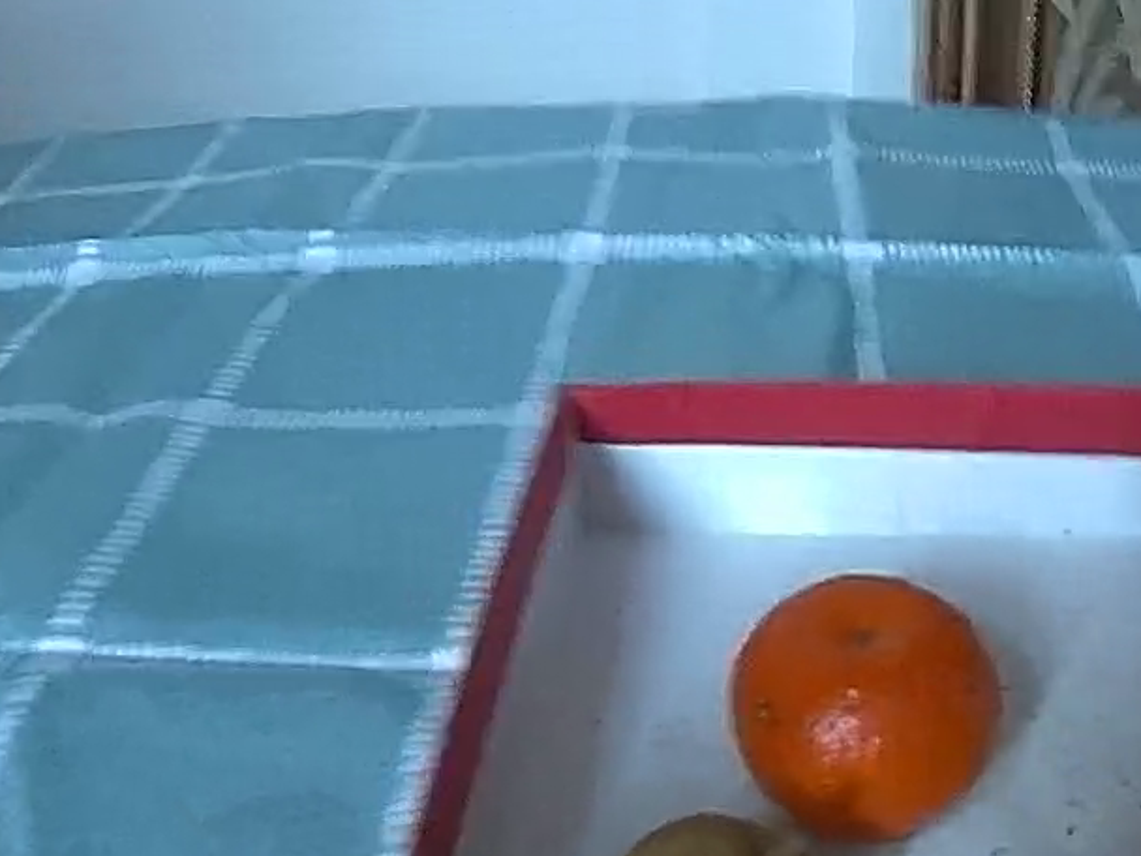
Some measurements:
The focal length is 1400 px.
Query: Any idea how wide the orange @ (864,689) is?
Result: roughly 43 mm
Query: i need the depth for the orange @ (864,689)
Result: roughly 214 mm
